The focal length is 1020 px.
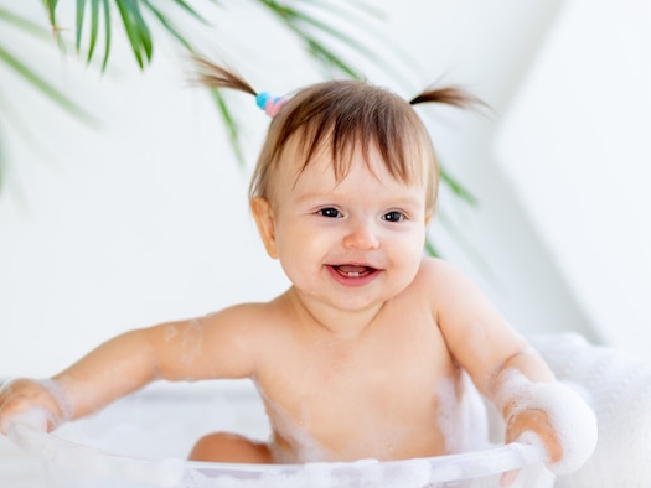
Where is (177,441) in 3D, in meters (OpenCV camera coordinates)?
(-0.19, 0.25, 1.30)

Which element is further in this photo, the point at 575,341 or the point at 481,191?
the point at 481,191

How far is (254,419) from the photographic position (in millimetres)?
1346

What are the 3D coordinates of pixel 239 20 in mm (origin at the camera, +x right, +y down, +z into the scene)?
(-152, -399, 1819)

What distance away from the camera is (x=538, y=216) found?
197 cm

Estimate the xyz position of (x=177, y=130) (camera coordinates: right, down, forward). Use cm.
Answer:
(-27, -21, 185)

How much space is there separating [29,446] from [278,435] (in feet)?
1.00

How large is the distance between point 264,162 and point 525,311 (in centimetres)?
121

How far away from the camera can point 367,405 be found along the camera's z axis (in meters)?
1.03

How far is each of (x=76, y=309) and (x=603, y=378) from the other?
42.4 inches

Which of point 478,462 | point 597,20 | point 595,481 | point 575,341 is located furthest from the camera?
point 597,20

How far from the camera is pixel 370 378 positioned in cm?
104

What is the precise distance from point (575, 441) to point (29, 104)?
4.27 feet

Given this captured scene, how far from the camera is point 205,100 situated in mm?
1867

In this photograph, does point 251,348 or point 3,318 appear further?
point 3,318

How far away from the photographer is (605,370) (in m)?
1.15

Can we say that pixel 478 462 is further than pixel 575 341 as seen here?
No

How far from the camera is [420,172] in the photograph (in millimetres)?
992

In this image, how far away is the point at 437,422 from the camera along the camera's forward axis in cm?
105

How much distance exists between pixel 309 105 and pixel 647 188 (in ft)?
3.15

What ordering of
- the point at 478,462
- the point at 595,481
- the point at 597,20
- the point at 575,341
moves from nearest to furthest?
the point at 478,462 < the point at 595,481 < the point at 575,341 < the point at 597,20

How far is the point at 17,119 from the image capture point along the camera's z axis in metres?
1.81

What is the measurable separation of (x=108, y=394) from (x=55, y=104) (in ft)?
2.98
